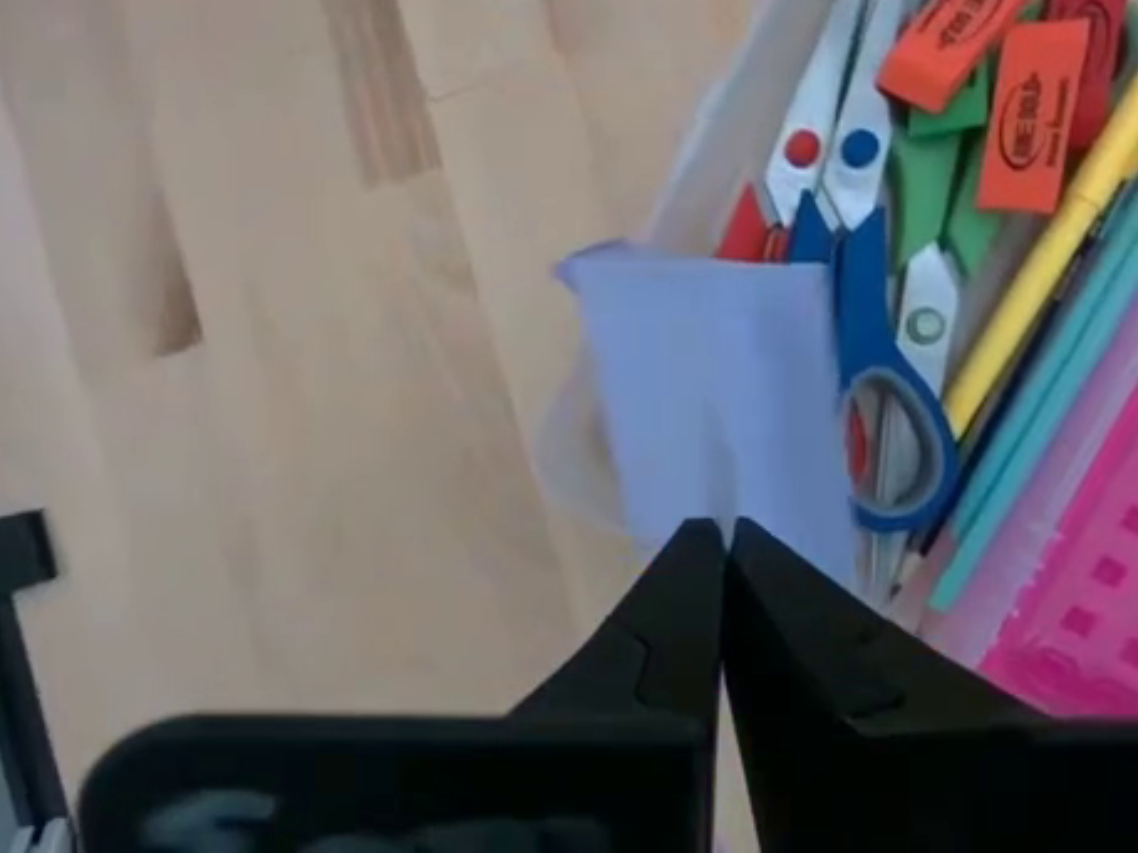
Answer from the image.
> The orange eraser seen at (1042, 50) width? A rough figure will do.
I'd put it at 2 cm.
